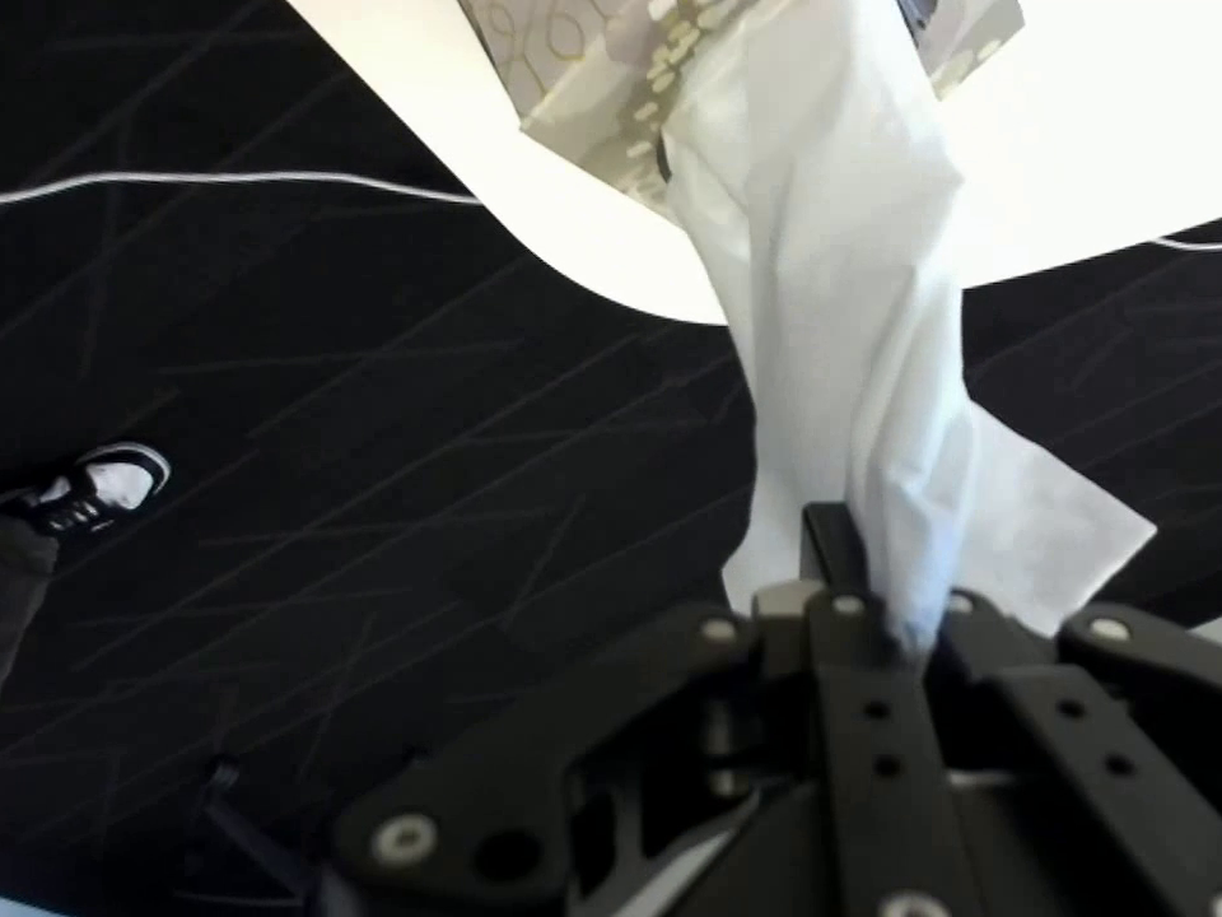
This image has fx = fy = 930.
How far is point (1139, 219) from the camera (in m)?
0.468
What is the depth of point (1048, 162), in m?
0.440
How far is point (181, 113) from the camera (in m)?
1.116
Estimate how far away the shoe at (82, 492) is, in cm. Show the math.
Real span ≈ 10.1 cm
Edges: (71, 469), (101, 529)
Span in the image = √((101 − 71)² + (529 − 469)²) = 67 px
Depth = focal length × real span / span in the image = 930 × 10.1 / 67 = 140.2 cm
